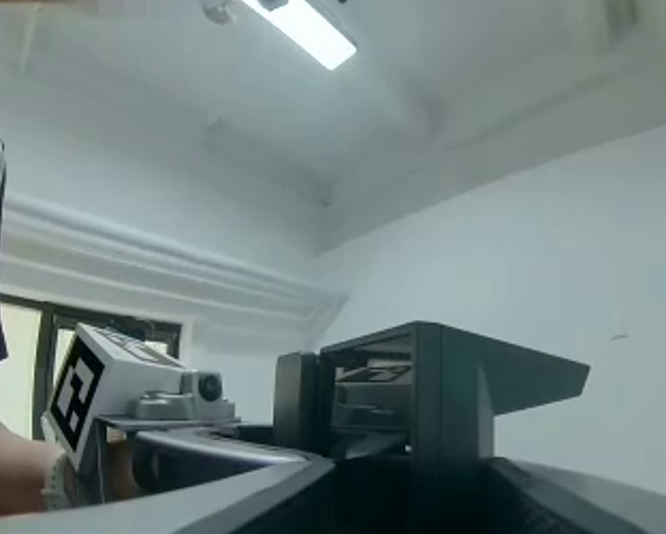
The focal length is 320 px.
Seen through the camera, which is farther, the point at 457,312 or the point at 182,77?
the point at 182,77

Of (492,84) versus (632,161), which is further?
(492,84)

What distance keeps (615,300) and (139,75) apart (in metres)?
3.58

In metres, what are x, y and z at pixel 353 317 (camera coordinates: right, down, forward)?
(0.158, 0.408, 2.605)

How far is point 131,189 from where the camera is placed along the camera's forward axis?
2.32 metres

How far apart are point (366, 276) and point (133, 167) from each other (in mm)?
2008

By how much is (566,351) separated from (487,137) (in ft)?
5.39

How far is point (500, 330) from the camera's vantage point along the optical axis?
166.8 cm

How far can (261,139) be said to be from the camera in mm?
2931

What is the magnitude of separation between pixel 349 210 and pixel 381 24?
1616mm

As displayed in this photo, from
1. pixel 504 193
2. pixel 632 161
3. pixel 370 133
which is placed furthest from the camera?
pixel 370 133

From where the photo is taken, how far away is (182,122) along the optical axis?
2.64 metres

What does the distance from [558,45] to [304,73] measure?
1.97m

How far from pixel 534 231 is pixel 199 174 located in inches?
101.50

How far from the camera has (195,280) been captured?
231.1cm

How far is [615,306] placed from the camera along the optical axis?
1223mm

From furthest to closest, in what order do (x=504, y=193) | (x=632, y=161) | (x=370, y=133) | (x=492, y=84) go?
(x=370, y=133), (x=492, y=84), (x=504, y=193), (x=632, y=161)

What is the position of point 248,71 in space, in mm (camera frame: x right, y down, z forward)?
(-681, -1469, 2317)

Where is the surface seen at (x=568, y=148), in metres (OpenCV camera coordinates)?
(1.451, -0.802, 1.648)

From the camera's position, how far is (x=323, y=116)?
8.877 ft

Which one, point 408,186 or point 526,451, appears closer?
point 526,451

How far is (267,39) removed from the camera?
2.09 m

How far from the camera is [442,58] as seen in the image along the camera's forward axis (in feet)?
7.09
